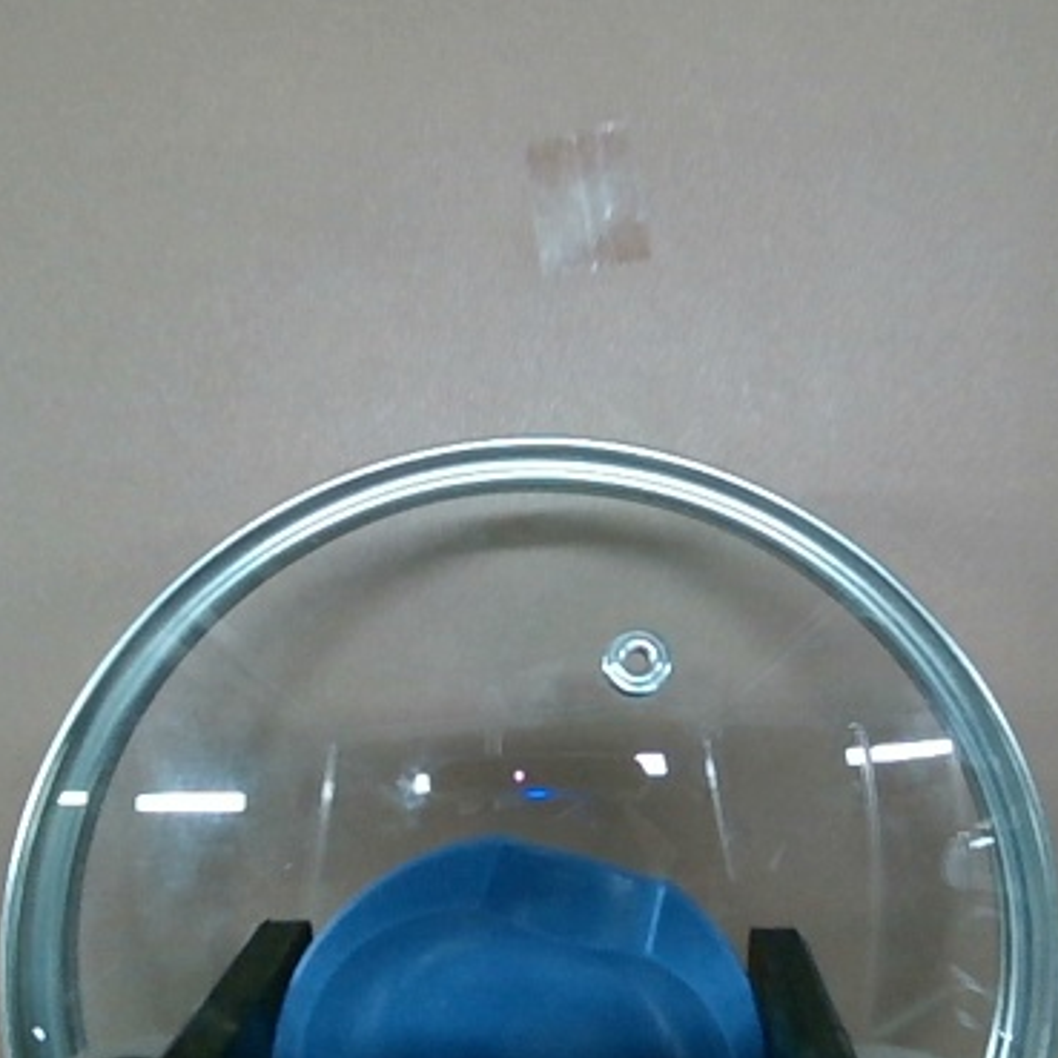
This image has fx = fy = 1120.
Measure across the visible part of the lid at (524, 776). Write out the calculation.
Physical span ~ 16.8 cm
Edges: (47, 761), (1033, 793)
Apparent span = sqrt((1033 - 47)**2 + (793 - 761)**2) = 987 px
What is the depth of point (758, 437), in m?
0.24
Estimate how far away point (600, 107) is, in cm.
23.7
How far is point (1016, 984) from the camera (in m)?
0.20
